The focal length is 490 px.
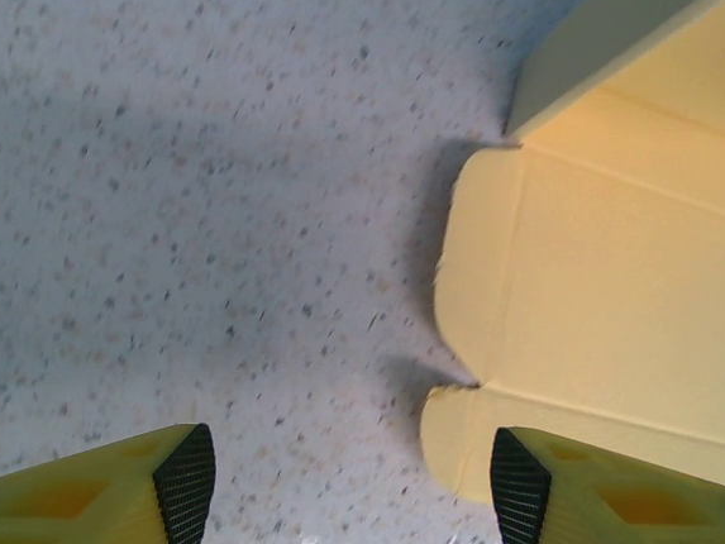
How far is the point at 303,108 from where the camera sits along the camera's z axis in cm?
18.7

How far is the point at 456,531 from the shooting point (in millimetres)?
182

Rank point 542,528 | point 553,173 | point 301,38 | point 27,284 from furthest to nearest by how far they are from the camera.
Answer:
point 553,173 → point 301,38 → point 27,284 → point 542,528

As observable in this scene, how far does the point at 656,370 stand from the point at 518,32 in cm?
15.7

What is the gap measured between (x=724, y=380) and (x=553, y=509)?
0.659 feet

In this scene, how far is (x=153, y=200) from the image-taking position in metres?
0.169

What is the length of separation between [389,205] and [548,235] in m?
0.070

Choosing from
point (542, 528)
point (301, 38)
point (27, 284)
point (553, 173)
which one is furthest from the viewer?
point (553, 173)

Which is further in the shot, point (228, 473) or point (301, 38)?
point (301, 38)

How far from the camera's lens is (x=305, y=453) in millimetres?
172

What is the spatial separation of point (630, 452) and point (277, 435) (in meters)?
0.144

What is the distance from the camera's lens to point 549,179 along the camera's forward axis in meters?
0.210

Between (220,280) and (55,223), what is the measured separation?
2.28 inches

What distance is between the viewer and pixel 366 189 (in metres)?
0.189

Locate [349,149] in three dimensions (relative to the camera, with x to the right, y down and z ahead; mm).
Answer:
(-5, -47, 190)

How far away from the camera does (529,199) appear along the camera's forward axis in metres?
0.206

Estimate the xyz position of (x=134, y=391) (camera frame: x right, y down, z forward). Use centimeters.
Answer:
(-7.6, 4.0, 16.1)

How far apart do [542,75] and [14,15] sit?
195 mm

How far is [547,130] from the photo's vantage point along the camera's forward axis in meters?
0.212

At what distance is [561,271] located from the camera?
0.676 ft

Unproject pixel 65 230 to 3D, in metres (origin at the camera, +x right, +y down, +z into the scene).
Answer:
(-0.100, -0.014, 0.161)

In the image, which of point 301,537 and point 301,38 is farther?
point 301,38
